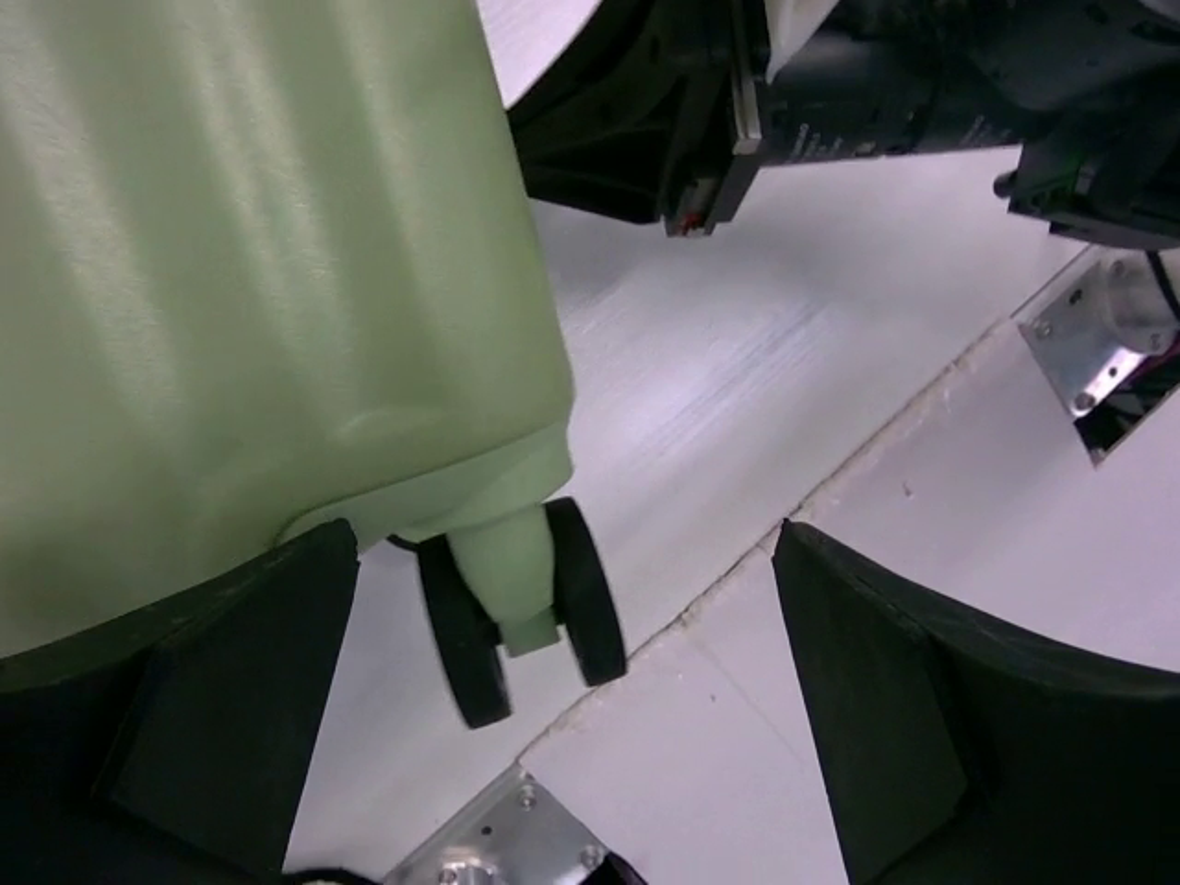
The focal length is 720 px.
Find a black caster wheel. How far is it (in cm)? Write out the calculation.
Position in the image: (583, 607)
Edges: (555, 599), (606, 584)
Span in pixels = sqrt((606 - 555)^2 + (599 - 584)^2) = 53 px
Real span ≈ 1.3 cm
Depth = focal length * real span / span in pixels = 720 * 1.3 / 53 = 17.7 cm
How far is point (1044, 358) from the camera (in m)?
0.46
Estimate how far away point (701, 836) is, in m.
0.46
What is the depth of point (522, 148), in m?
0.26
